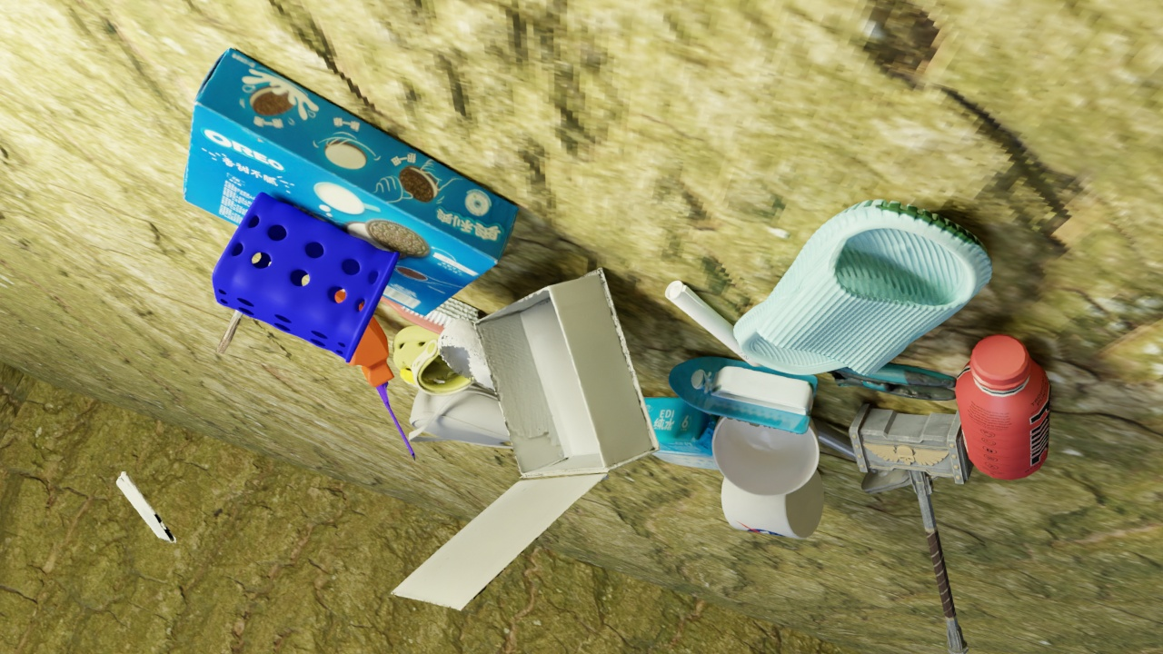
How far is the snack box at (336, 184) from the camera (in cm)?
67.9
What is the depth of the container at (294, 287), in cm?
65.3
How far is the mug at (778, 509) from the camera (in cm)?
103.6
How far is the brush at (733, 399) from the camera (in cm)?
77.4
